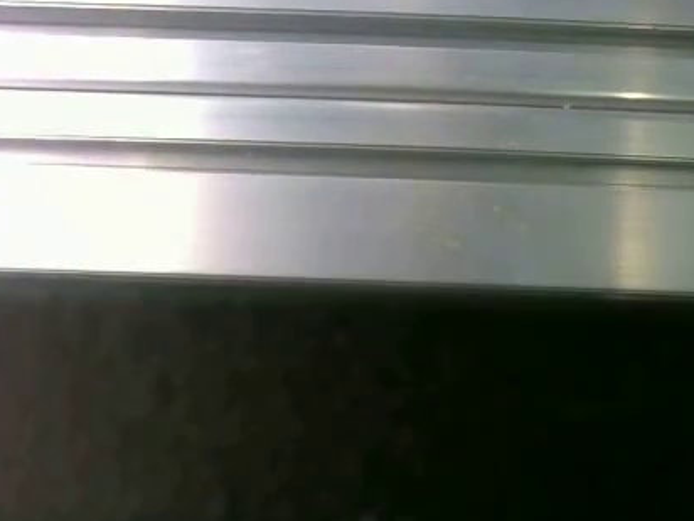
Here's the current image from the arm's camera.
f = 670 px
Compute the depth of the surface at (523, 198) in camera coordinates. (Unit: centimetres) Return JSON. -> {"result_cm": 19.9}
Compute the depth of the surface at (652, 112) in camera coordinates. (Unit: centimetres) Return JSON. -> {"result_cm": 19.8}
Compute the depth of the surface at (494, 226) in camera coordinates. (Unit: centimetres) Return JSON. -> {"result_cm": 19.8}
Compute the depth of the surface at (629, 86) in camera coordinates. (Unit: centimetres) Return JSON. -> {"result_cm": 19.8}
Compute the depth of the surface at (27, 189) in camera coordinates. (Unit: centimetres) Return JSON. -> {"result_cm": 20.7}
